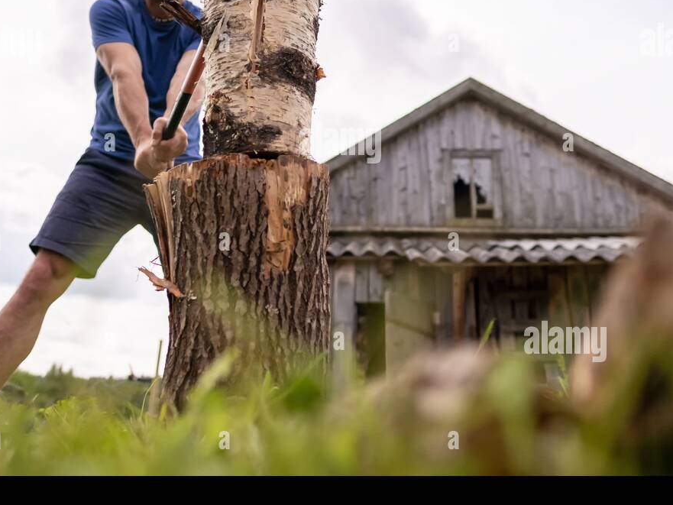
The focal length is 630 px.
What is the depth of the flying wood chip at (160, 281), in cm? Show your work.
Edge pixels: (138, 271), (184, 296)
Real size ~ 18.8 cm
Apparent size = sqrt((184 - 138)**2 + (296 - 271)**2) = 52 px
Distance = focal length * real size / apparent size = 630 * 18.8 / 52 = 227.8 cm
